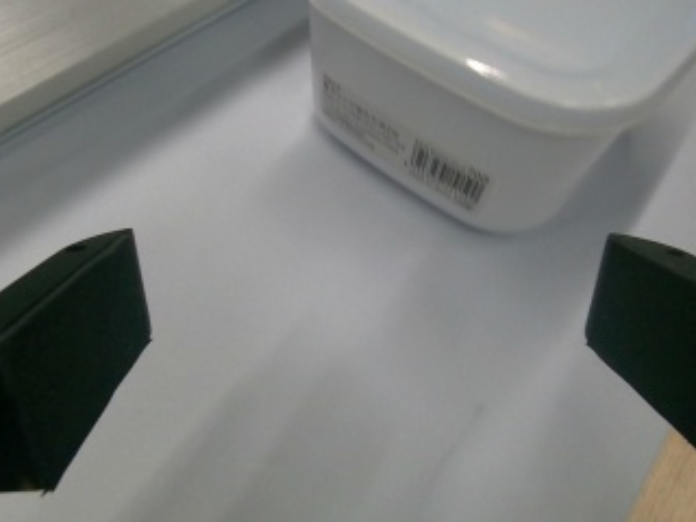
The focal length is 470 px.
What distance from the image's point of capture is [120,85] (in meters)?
0.198

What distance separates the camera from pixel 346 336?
14.7cm

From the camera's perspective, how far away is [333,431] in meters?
0.132

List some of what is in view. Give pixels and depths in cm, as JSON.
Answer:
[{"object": "container", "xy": [514, 98], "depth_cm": 11.7}, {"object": "barcode label", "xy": [444, 172], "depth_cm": 15.4}]

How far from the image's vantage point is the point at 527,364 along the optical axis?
14.6 centimetres

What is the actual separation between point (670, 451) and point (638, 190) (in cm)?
9.8

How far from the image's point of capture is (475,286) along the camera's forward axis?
0.524 ft

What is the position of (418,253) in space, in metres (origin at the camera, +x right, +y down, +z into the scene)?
(0.024, -0.003, 0.165)

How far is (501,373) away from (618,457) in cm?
3.8

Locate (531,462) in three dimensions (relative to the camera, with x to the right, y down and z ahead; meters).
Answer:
(0.051, 0.056, 0.131)

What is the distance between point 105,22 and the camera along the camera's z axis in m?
0.196

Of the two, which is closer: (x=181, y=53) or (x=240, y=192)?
(x=240, y=192)

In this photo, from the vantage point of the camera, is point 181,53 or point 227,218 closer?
point 227,218

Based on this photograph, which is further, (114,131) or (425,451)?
(114,131)

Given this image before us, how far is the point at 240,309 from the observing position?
149mm

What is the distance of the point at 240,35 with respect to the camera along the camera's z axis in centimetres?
22.0

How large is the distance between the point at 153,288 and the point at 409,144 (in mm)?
96

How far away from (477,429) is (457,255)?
5.8 centimetres
